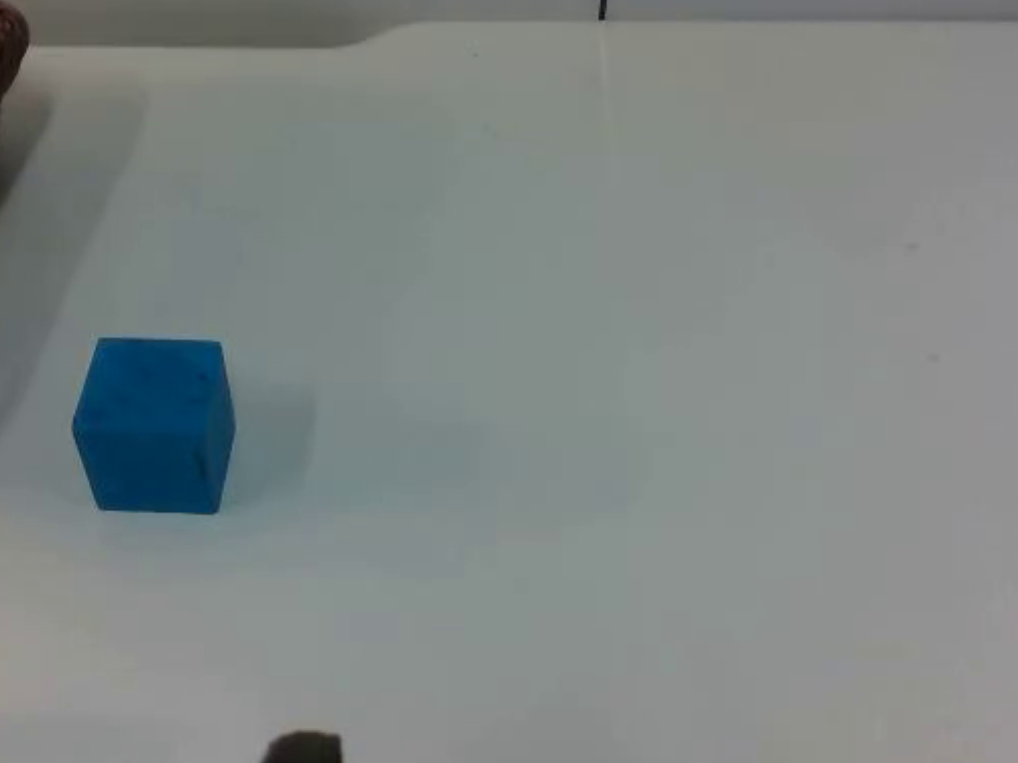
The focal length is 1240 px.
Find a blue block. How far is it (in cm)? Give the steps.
Location: (151, 418)
Endpoints: (151, 510), (156, 341)
Size in the image = √((156 − 151)² + (510 − 341)²) = 169 px
Real size ≈ 6.7 cm
Depth = focal length × real size ÷ size in the image = 1240 × 6.7 ÷ 169 = 49.2 cm
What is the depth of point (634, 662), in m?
0.452
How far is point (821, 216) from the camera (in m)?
0.616
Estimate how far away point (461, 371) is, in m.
0.550
